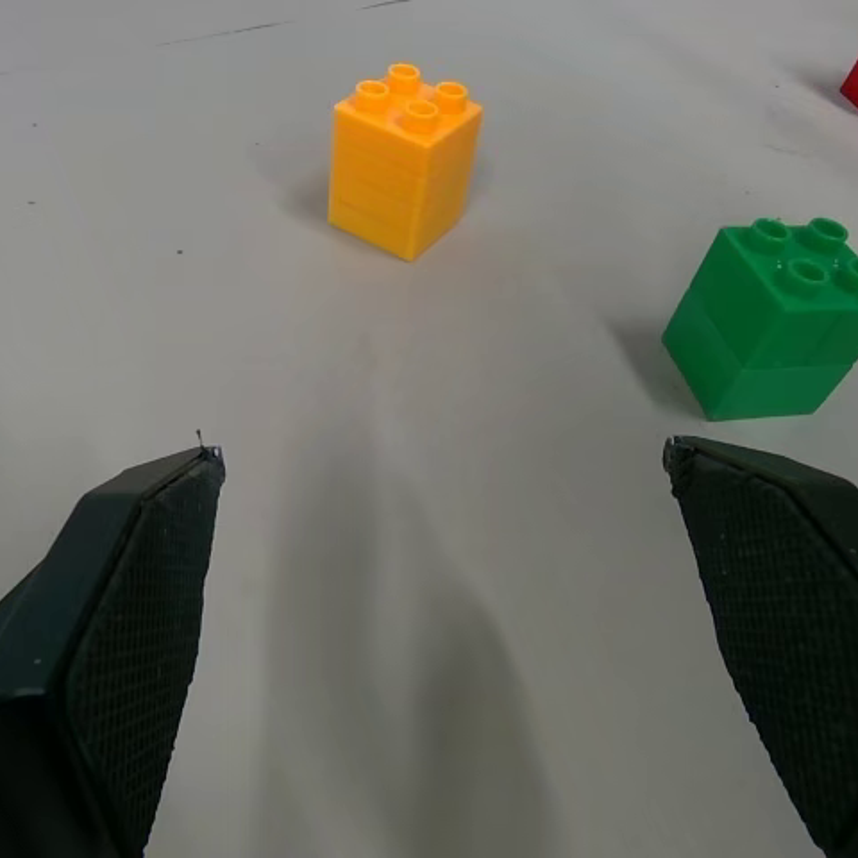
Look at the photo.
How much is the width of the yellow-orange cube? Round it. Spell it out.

four centimetres

